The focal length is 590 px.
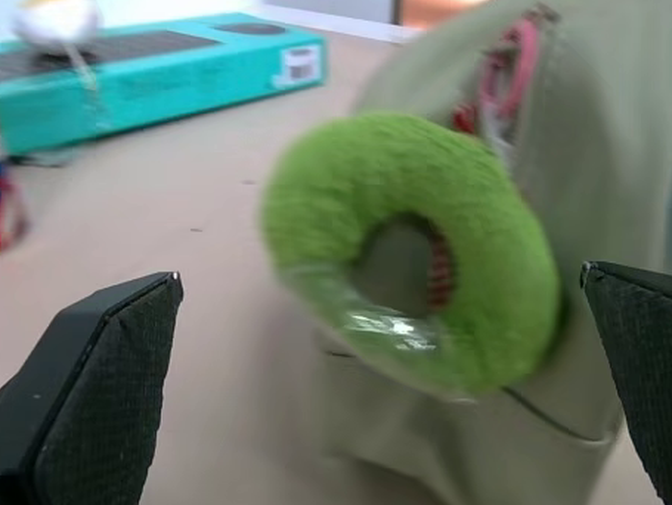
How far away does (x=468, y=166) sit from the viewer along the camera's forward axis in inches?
5.04

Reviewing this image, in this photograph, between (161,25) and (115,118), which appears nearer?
(115,118)

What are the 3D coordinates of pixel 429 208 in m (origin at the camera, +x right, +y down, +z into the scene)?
(0.021, -0.010, 0.131)

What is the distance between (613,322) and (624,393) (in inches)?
0.44

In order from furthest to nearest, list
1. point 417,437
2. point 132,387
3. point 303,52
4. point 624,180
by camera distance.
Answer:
1. point 303,52
2. point 417,437
3. point 624,180
4. point 132,387

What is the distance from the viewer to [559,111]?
0.435 feet

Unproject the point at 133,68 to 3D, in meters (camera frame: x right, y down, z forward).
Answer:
(-0.154, -0.140, 0.440)

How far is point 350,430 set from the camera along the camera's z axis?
7.12 inches

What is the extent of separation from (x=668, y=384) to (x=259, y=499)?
0.525 feet

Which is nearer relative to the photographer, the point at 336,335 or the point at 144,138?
the point at 336,335

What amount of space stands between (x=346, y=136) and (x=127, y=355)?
7.3 cm

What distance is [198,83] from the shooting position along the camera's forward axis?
0.478 metres

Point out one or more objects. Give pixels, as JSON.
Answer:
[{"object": "fuzzy lime ring", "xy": [304, 211]}]

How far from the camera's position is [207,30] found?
0.558 metres

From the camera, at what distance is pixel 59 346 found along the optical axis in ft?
0.234

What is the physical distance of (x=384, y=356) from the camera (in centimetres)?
14.0

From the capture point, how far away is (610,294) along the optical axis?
95 mm

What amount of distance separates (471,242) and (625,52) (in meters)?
0.058
